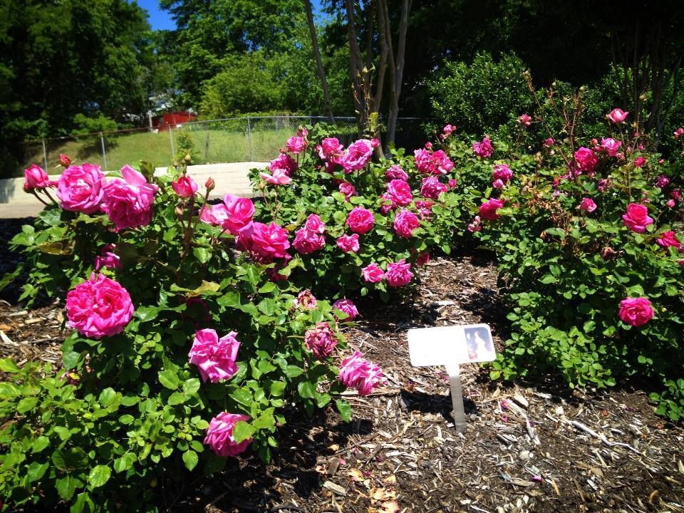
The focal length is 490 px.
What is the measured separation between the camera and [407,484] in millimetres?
2008

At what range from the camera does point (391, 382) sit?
268 cm

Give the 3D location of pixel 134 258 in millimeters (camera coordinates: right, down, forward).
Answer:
(-675, 6, 1583)

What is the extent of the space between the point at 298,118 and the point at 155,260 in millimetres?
12980

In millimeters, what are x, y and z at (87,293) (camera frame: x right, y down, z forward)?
(-725, 105, 1390)

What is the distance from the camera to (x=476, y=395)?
2578 millimetres

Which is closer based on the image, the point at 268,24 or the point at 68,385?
the point at 68,385

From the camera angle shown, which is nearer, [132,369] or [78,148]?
[132,369]

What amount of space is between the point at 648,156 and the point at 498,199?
4.28 ft

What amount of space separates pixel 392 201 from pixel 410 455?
5.14ft

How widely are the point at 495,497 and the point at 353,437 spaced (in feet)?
2.14

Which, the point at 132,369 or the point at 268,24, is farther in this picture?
the point at 268,24

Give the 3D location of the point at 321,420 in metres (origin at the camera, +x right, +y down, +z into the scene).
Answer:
(-0.10, 0.79, 2.34)

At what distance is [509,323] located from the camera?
3318 millimetres

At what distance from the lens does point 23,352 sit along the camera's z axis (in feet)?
8.59

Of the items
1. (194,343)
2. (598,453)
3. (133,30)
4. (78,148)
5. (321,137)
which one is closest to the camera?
(194,343)

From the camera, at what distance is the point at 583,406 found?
97.7 inches

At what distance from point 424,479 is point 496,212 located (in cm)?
187

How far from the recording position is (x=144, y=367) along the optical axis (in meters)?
1.54

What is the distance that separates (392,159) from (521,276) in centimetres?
155

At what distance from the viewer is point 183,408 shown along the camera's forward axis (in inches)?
61.1

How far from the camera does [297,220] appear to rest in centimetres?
267

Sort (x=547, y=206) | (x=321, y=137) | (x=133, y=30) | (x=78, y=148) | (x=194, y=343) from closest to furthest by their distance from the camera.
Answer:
(x=194, y=343)
(x=547, y=206)
(x=321, y=137)
(x=78, y=148)
(x=133, y=30)
